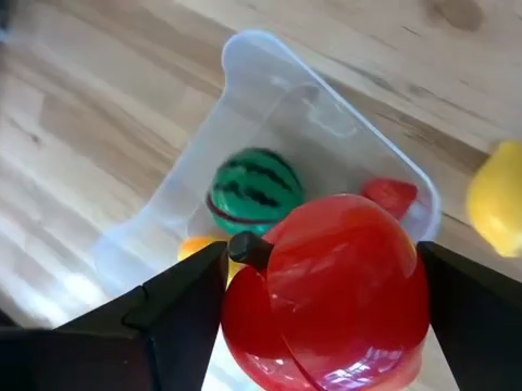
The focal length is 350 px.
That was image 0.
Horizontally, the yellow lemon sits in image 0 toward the right.
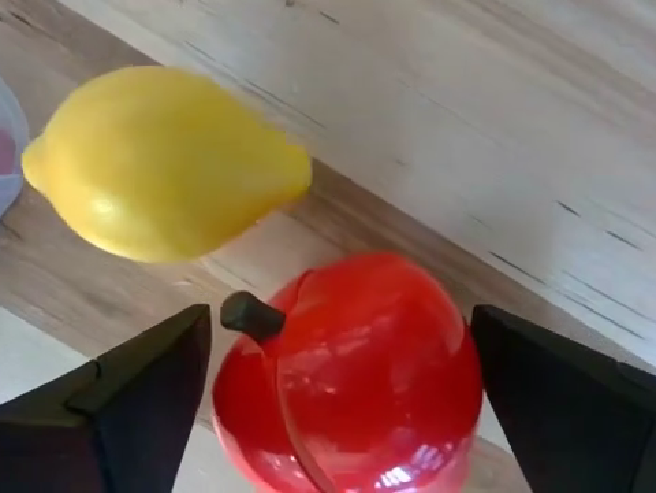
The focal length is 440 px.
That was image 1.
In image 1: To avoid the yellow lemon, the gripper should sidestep right.
